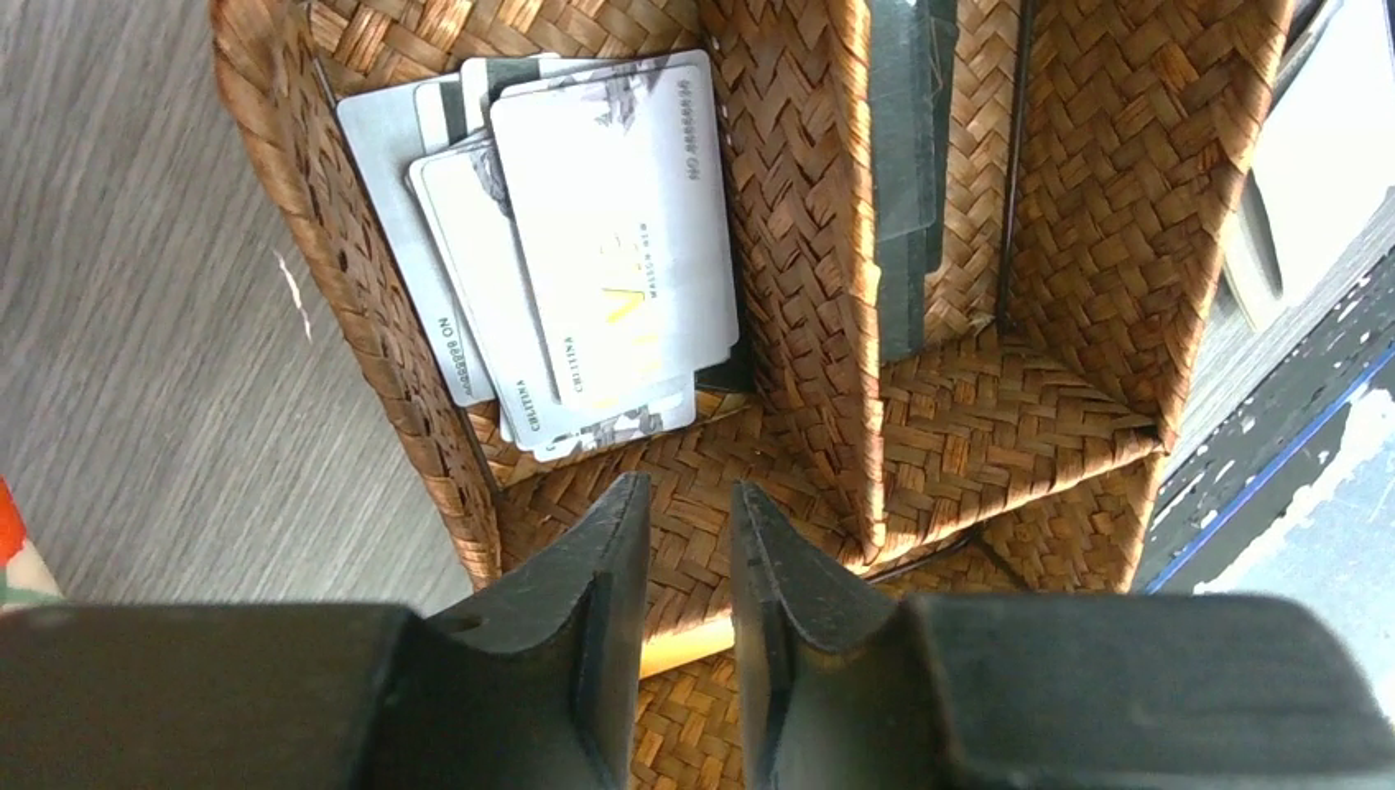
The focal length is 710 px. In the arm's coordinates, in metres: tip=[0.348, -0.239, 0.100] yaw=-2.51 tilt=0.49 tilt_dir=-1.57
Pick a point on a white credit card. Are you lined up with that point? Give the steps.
White credit card: at (375, 114)
Spot straight below the gripper: (615, 352)
Gap right in the picture ≈ -0.053 m
Gap up in the picture ≈ 0.068 m
Picture right, in the arm's axes = (cos(yaw), sin(yaw)) = (cos(-2.51), sin(-2.51)) = (-0.807, -0.590)
Picture up, in the arm's axes = (-sin(yaw), cos(yaw)) = (0.590, -0.807)
Move = gap right × picture right + gap up × picture up = -0.053 × (-0.807, -0.590) + 0.068 × (0.590, -0.807) = (0.083, -0.024) m
Goal = tip + move = (0.348, -0.239) + (0.083, -0.024) = (0.431, -0.263) m
Distance to move = √(0.083² + (-0.024)²) = 0.086 m
Lined up (within 0.02 m)? 0.086 ≥ 0.02, so no
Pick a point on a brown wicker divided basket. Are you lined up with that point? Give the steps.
Brown wicker divided basket: at (1001, 436)
Spot straight below the gripper: (615, 352)
Gap right in the picture ≈ 0.107 m
Gap up in the picture ≈ -0.024 m
Picture right, in the arm's axes = (cos(yaw), sin(yaw)) = (cos(-2.51), sin(-2.51)) = (-0.807, -0.590)
Picture up, in the arm's axes = (-sin(yaw), cos(yaw)) = (0.590, -0.807)
Move = gap right × picture right + gap up × picture up = 0.107 × (-0.807, -0.590) + (-0.024) × (0.590, -0.807) = (-0.101, -0.044) m
Goal = tip + move = (0.348, -0.239) + (-0.101, -0.044) = (0.247, -0.283) m
Distance to move = √((-0.101)² + (-0.044)²) = 0.110 m
Lined up (within 0.02 m)? 0.110 ≥ 0.02, so no
